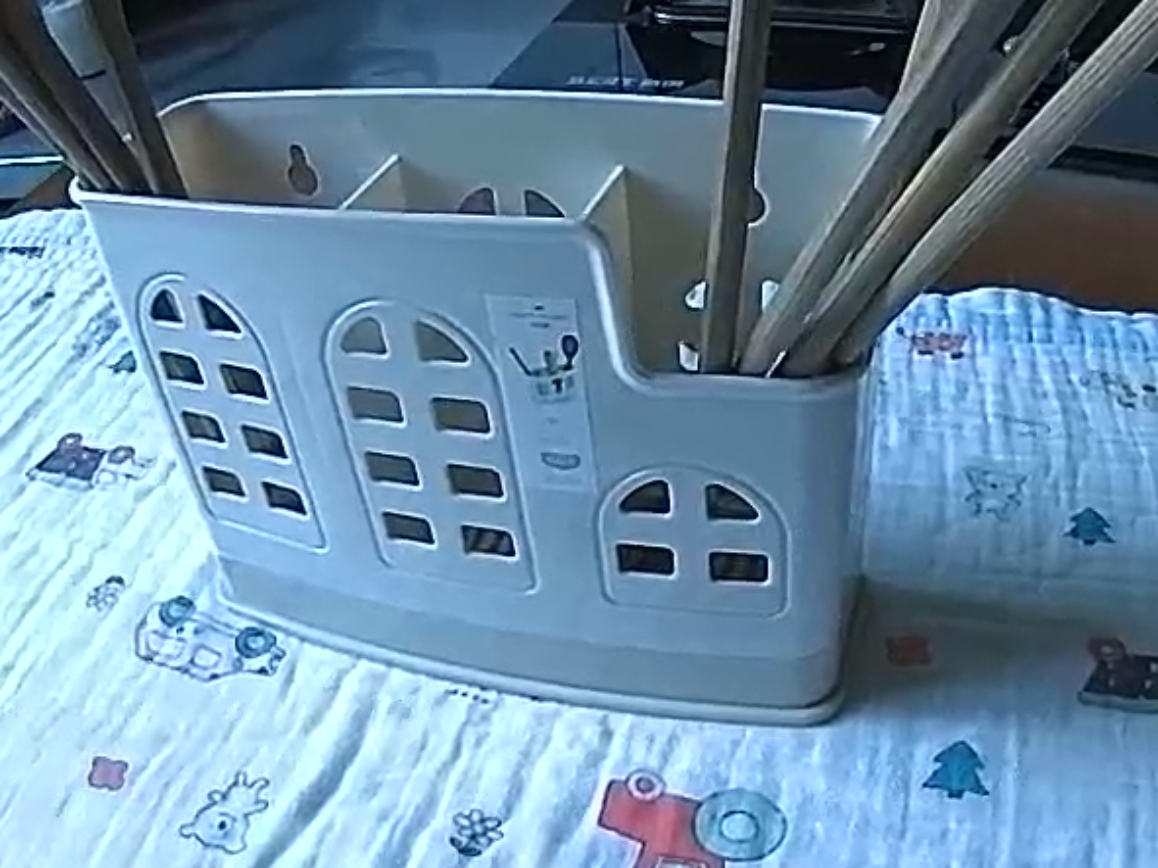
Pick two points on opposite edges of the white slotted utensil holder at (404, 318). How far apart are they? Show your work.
Actual span ~ 15.4 cm
Edge pixels: (462, 676), (474, 92)
Span in pixels = sqrt((474 - 462)**2 + (676 - 92)**2) = 584 px
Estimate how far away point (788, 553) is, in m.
0.278
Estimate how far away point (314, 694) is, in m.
0.325
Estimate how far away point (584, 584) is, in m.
0.294
